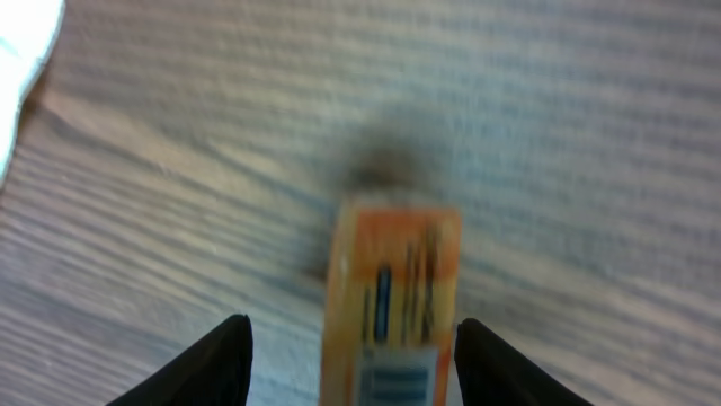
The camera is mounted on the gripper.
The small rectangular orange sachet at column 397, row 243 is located 4 cm from the end effector's fingertips.
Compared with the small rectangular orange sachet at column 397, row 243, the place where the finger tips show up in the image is lower.
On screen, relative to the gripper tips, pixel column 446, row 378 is lower.
